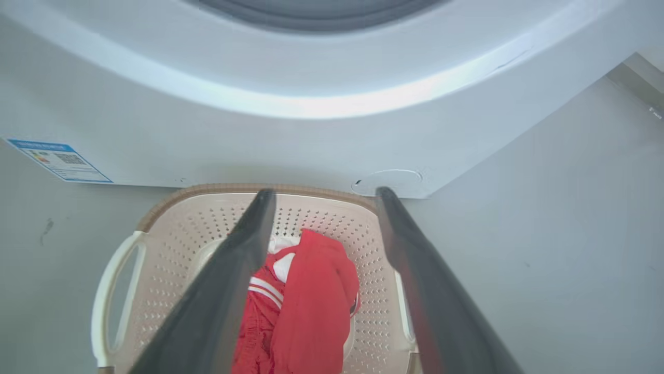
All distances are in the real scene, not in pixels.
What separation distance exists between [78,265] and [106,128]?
0.785ft

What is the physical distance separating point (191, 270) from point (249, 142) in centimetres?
21.1

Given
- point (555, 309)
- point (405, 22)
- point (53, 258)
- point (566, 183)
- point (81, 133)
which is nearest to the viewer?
point (405, 22)

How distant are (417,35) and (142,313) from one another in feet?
1.246

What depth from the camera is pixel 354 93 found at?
0.856 ft

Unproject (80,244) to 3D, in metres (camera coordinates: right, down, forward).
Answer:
(-0.374, 0.097, 0.369)

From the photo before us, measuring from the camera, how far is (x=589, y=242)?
23.66 inches

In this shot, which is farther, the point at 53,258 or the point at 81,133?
the point at 53,258

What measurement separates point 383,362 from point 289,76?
334mm

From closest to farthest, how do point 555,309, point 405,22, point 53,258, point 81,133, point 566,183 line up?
point 405,22
point 81,133
point 53,258
point 555,309
point 566,183

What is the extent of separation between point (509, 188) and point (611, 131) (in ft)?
2.116

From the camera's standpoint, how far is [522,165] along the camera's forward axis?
0.668m

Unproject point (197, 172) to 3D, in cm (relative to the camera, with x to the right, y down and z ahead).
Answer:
(-18.8, -1.0, 36.3)

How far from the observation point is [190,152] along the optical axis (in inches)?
12.48

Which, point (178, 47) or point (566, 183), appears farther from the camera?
point (566, 183)

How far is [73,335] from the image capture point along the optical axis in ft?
1.047

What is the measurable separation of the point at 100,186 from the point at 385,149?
1.496 feet

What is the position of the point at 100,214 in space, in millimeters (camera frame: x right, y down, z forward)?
(-361, 55, 391)

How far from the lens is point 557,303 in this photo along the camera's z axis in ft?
1.651

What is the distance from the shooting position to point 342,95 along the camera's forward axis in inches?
10.32

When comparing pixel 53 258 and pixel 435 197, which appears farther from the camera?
pixel 435 197

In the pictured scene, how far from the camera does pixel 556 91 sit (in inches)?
9.77

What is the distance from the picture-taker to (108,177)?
365mm
